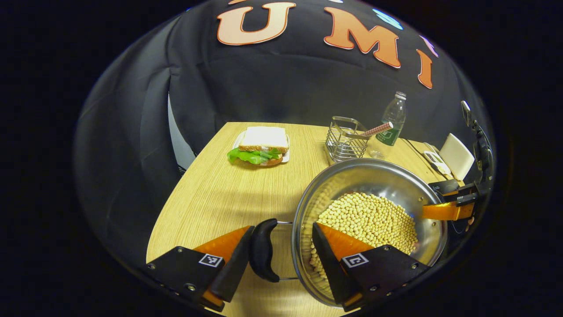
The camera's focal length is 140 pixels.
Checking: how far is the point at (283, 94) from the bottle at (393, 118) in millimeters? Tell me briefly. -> That's roughly 406 mm.
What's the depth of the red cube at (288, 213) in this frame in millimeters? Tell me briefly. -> I'd need a view that shows the red cube, and this one doesn't.
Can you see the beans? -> Yes.
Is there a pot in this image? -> Yes.
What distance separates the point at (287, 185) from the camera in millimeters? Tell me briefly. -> It's 259 mm away.
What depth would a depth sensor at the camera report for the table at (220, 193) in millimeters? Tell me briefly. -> Close to 231 mm.
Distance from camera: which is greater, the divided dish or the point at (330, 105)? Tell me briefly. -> This image doesn't seem to have a divided dish in it.
